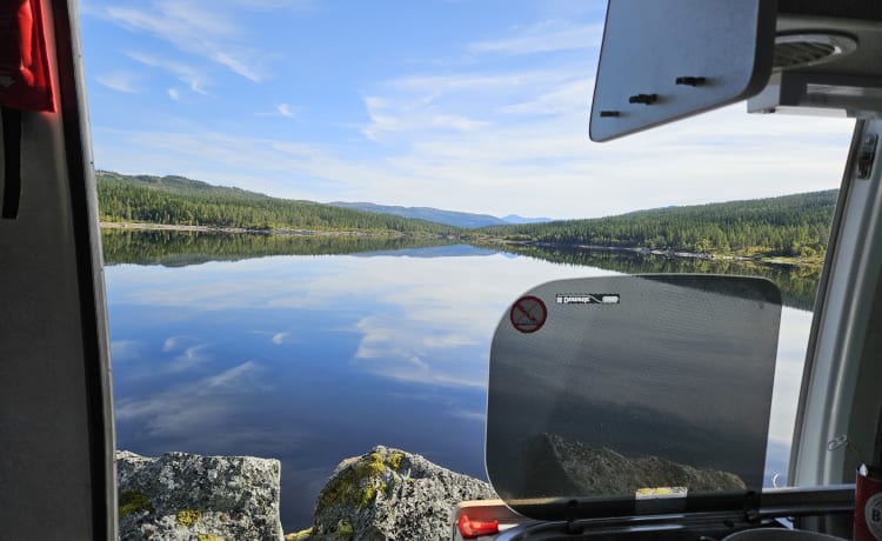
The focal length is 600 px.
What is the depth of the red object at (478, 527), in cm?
82.2
